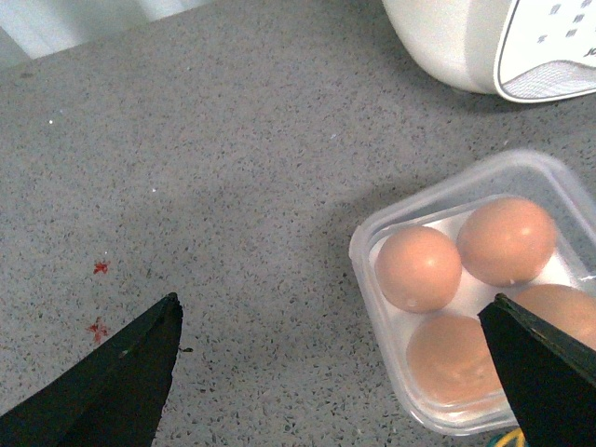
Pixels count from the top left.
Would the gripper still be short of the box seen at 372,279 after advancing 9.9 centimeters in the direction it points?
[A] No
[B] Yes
[A]
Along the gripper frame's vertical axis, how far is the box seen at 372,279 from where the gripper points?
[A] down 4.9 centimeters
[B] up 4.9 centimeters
[A]
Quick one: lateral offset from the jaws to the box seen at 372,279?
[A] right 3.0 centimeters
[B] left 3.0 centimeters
[A]
